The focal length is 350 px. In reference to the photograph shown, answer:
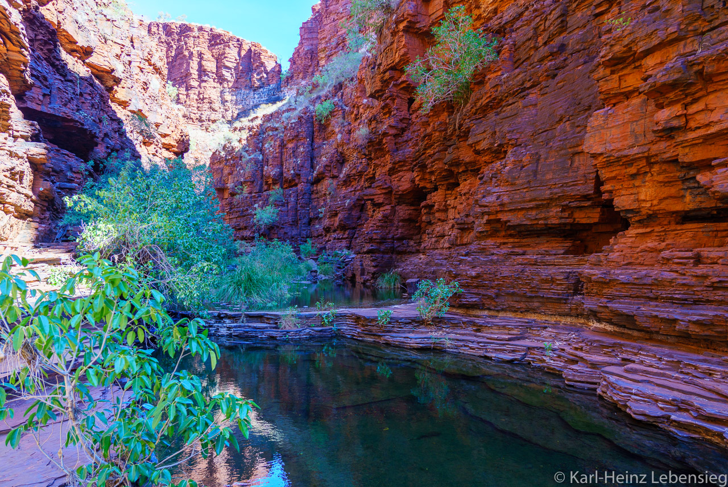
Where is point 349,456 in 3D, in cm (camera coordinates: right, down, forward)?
(-19, 273, 448)

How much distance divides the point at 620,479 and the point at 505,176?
8117 mm

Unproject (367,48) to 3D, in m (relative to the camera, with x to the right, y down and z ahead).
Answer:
(0.26, -16.43, 29.52)

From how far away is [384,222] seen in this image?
2022cm

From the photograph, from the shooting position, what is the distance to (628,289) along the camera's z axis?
6535 mm

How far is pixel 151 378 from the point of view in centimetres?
283

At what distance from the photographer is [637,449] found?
14.4ft

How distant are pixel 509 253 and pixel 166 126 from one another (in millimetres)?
26234

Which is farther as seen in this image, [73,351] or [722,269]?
[722,269]

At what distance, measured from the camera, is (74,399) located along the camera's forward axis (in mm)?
2582

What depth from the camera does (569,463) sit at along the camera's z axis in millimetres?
4195

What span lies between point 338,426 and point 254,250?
13.6m

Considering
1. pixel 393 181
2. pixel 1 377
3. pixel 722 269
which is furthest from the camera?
pixel 393 181

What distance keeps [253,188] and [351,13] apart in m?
16.4

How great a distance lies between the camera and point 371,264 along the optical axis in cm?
1994

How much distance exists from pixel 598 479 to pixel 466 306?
20.2 ft

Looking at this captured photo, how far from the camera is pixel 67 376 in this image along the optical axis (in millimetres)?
2510

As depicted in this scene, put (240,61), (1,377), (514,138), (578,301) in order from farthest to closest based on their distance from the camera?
(240,61) > (514,138) > (578,301) > (1,377)

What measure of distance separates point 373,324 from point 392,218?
11009 mm

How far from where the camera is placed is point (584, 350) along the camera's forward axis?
6672 millimetres

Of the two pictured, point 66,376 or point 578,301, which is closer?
point 66,376

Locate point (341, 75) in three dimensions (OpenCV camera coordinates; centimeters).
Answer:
(-186, -1388, 2902)

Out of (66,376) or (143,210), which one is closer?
(66,376)
